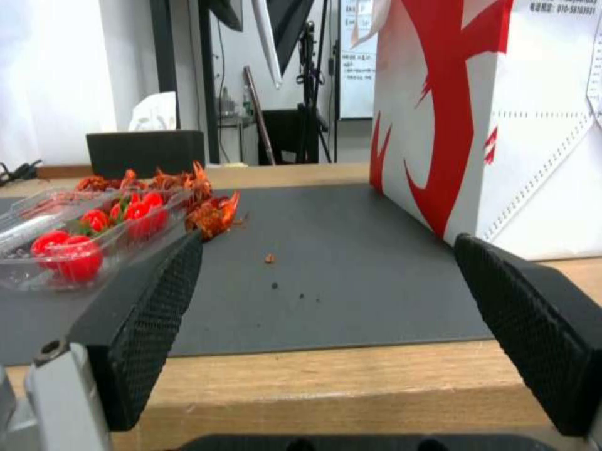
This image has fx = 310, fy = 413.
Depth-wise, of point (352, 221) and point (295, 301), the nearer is point (295, 301).
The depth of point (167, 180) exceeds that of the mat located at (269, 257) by 18.7 cm.
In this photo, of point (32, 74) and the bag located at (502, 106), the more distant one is point (32, 74).
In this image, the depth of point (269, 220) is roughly 39.0 cm.
